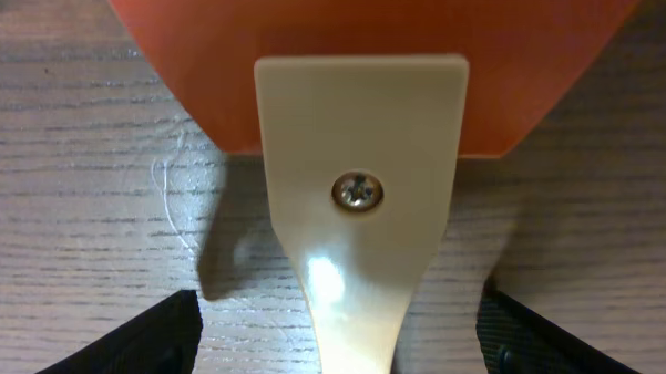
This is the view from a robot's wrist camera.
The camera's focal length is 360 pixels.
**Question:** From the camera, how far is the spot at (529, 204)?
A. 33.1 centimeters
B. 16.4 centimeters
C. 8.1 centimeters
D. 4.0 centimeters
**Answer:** C

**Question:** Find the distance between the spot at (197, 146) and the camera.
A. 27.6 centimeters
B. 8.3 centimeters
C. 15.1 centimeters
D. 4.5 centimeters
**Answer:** B

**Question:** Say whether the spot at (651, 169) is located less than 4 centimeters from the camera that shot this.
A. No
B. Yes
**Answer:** A

